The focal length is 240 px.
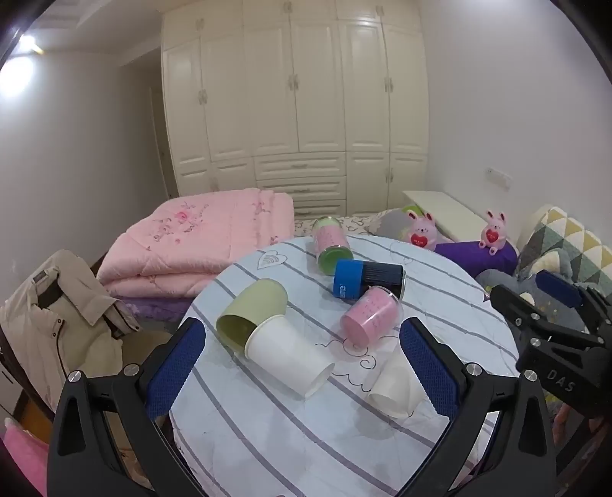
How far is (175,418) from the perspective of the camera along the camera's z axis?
0.649 ft

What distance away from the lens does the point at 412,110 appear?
1.610 metres

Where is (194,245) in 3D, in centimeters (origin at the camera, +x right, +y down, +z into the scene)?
(-44.0, -2.4, 90.3)

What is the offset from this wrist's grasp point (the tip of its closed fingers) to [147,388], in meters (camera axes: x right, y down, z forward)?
(-0.051, 0.011, -0.075)

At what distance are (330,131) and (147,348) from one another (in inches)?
74.98

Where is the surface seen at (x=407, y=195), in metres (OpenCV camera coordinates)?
(0.783, -0.408, 1.577)

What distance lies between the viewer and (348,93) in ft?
5.179

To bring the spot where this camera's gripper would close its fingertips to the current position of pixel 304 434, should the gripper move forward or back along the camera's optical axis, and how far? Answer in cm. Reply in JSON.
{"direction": "forward", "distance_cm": 6.3}

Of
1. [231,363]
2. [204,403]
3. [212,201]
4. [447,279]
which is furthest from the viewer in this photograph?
[212,201]

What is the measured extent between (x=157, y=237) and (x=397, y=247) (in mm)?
983

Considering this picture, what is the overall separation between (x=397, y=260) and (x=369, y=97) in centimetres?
174.9

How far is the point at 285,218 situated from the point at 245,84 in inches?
49.63

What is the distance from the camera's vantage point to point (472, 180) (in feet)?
4.041

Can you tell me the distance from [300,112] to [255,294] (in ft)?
5.975

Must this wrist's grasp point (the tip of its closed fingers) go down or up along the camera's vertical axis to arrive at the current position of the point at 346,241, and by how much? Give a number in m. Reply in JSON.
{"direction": "up", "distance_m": 0.052}

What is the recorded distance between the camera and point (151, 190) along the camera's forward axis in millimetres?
2824

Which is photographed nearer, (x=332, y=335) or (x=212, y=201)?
(x=332, y=335)

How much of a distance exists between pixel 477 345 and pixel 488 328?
0.048 metres

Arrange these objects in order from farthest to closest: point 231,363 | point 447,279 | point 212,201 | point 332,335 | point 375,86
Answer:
point 375,86
point 212,201
point 447,279
point 332,335
point 231,363

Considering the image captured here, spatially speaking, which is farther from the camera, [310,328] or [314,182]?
[314,182]

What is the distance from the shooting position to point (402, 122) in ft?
5.497

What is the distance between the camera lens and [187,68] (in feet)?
4.651

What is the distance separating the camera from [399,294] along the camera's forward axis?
0.330 metres

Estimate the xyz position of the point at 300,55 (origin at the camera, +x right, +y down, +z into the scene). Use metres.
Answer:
(-0.009, -1.574, 1.413)

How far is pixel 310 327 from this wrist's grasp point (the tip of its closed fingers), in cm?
21.7

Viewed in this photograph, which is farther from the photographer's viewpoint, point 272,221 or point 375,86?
point 375,86

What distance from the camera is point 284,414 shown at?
8.48 inches
